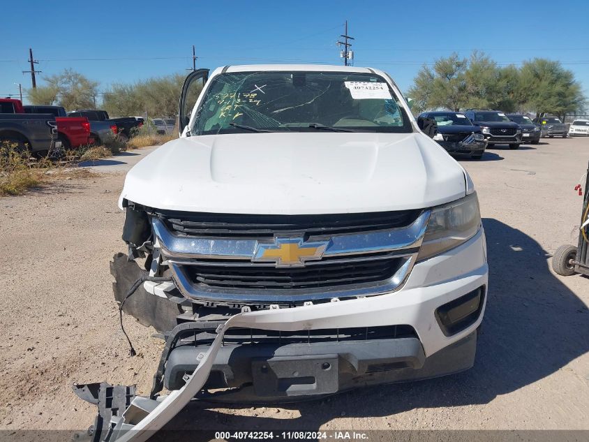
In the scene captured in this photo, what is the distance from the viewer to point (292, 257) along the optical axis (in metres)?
2.09

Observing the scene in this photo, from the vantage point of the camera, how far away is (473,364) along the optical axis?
2.81 metres

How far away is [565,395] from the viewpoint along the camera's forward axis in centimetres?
270

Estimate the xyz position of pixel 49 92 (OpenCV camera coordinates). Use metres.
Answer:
(-21.05, -11.02, 40.92)

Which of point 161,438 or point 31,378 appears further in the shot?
point 31,378

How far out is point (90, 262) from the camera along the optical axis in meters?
4.94

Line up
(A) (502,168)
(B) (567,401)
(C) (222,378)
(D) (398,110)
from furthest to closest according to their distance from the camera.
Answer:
(A) (502,168), (D) (398,110), (B) (567,401), (C) (222,378)

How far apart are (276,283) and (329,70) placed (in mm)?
2600

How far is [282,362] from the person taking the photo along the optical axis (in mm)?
2074

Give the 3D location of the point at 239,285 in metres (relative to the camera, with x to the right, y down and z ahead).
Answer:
(-0.25, 0.30, 2.21)

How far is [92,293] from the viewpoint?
13.5ft

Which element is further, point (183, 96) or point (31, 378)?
point (183, 96)

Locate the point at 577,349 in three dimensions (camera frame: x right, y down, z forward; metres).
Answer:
(1.91, 0.87, 3.22)

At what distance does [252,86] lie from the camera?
4.02 m

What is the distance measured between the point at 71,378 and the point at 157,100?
46.7 m

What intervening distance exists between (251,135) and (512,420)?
2.31 meters

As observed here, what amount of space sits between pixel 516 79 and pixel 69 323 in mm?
51996

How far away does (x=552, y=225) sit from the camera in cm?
648

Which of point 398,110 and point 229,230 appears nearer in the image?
point 229,230

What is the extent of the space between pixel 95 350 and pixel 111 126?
16.4 meters

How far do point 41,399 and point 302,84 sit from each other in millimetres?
2929

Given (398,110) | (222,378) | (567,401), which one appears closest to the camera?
(222,378)

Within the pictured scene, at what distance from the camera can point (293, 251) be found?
2096 mm
